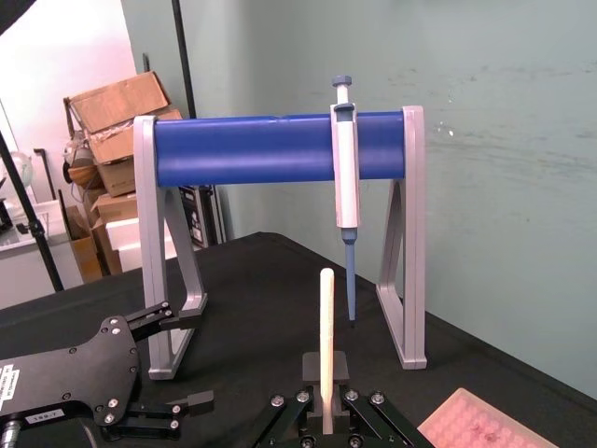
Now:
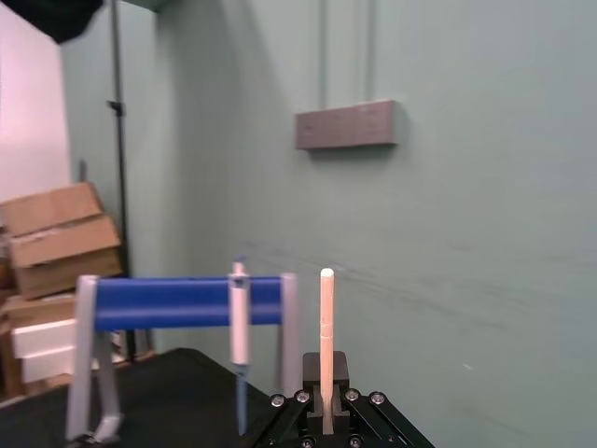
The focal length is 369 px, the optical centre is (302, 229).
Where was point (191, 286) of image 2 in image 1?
[276, 125]
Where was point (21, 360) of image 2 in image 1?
[118, 252]
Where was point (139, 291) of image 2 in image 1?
[209, 134]
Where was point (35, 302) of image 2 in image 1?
[120, 199]
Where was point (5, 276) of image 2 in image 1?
[92, 176]
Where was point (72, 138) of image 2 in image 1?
[133, 30]
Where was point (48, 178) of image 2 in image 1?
[116, 78]
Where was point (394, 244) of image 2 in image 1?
[543, 88]
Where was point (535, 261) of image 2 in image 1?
out of view
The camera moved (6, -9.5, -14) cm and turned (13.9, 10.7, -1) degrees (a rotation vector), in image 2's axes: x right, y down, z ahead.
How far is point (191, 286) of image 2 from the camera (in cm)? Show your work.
Same point in image 1: (276, 125)
Lens distortion: small
Corrected for the turn = (276, 125) rotated by (-13.9, -10.7, 1) degrees = (208, 215)
Parallax in y = 215 - 286 = -71 px
Pixels from centre = 215 - 229 = -14 px
Depth = (focal length * move down - pixels from centre * move ahead) / parallax = (369 * (-9.5) - (-14) * (-14)) / (-71) = (-3505.5 - 196) / (-71) = -3701.5 / (-71) = 52.1 cm
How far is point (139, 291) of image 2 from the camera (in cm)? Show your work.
Same point in image 1: (209, 134)
Lens distortion: small
Corrected for the turn = (209, 134) rotated by (-13.9, -10.7, 1) degrees = (136, 220)
Parallax in y = 220 - 291 = -71 px
Pixels from centre = 220 - 229 = -9 px
Depth = (focal length * move down - pixels from centre * move ahead) / parallax = (369 * (-9.5) - (-9) * (-14)) / (-71) = (-3505.5 - 126) / (-71) = -3631.5 / (-71) = 51.1 cm
